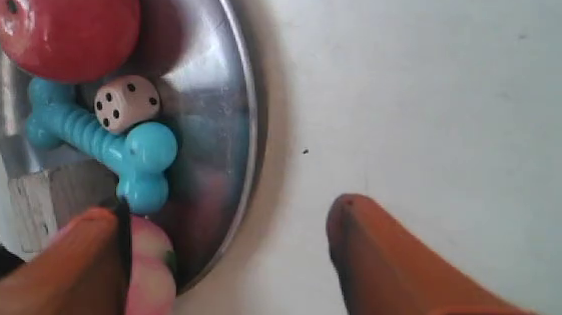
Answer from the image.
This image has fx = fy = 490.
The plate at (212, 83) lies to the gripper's left.
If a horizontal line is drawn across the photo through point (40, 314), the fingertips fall above it.
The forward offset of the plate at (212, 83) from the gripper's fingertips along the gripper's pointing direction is 6 inches.
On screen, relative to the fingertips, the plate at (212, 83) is higher.
